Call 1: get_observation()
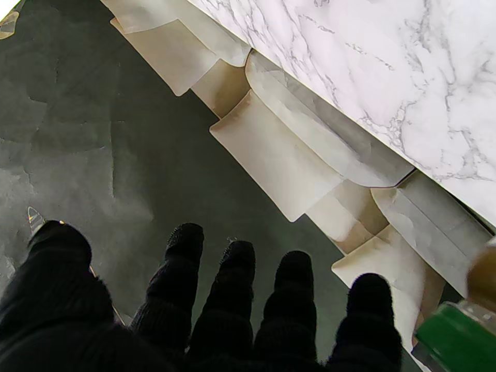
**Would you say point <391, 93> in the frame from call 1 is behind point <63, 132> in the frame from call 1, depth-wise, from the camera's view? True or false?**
False

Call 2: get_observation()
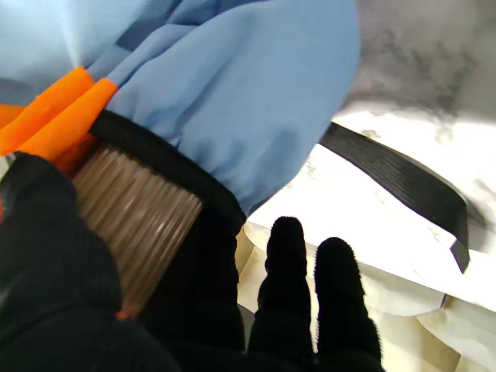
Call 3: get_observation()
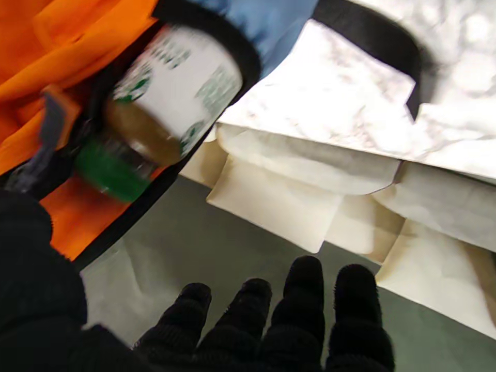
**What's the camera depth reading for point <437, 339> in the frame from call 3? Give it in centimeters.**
It's 54.9 cm away.

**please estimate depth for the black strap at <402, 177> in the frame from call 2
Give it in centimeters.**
Approximately 21.0 cm.

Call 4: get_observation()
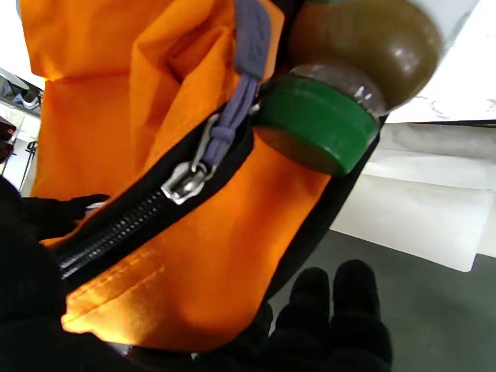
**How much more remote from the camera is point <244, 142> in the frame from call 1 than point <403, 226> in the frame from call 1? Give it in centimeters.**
Around 9.8 cm, I think.

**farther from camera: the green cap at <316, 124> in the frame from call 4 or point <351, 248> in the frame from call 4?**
Point <351, 248> in the frame from call 4 is the more distant one.

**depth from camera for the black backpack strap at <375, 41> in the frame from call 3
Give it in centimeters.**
The depth is 23.3 cm.

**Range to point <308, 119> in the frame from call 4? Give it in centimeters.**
Roughly 8.7 cm from the viewpoint.

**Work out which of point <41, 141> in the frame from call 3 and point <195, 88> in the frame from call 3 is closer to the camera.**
Point <41, 141> in the frame from call 3 is closer.

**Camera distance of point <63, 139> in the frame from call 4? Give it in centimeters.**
The depth is 18.7 cm.

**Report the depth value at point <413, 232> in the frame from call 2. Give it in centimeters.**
28.7 cm, roughly.

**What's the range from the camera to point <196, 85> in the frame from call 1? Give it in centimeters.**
73.8 cm or so.

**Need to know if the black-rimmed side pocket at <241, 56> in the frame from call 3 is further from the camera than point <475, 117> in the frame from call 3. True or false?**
False

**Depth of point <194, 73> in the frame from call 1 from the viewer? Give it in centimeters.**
74.5 cm or so.

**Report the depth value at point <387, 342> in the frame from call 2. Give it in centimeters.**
Its depth is about 55.4 cm.

